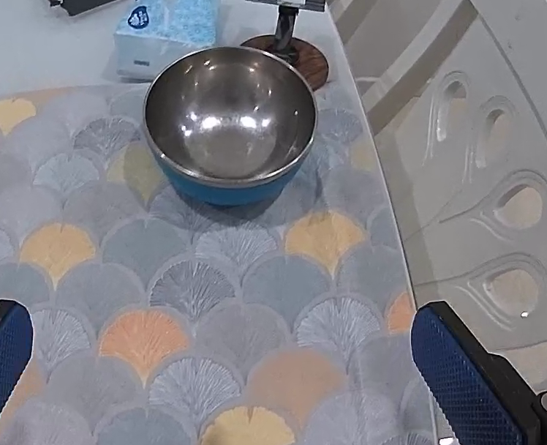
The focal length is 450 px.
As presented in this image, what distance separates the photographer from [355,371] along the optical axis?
0.279 m

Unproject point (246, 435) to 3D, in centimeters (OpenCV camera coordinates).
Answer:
(-1.3, 13.1, 25.4)

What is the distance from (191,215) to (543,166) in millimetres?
261

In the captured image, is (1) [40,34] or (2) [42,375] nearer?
(2) [42,375]

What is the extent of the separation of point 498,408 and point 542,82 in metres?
0.286

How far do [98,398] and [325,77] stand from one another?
1.080 ft

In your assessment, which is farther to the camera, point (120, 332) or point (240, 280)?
point (240, 280)

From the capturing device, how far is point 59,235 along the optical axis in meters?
0.302

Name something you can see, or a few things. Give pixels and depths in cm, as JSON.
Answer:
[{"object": "bowl", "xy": [232, 127], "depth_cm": 33.7}]

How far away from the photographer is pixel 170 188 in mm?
329

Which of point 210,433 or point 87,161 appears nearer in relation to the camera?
point 210,433

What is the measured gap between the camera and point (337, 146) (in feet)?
1.180

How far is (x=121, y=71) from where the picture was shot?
0.384 m

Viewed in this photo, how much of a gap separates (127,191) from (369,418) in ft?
0.768

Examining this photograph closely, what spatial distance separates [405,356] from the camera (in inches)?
11.20

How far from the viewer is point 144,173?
0.332 m

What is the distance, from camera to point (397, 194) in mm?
441

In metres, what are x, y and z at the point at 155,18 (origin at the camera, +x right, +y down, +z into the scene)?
(-0.102, -0.181, 0.361)
